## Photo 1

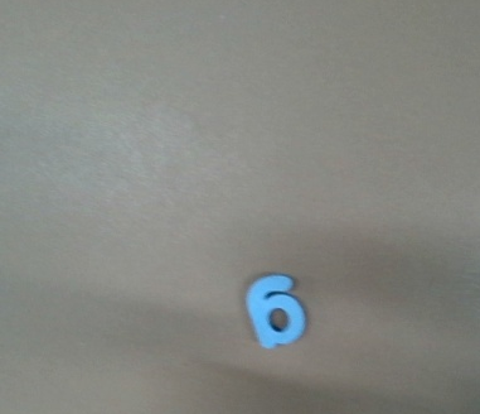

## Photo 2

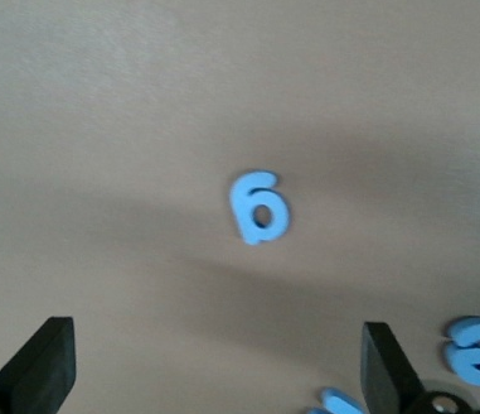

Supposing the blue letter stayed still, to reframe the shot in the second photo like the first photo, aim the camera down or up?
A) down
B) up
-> B) up
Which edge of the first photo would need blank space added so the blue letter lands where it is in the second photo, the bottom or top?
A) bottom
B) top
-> A) bottom
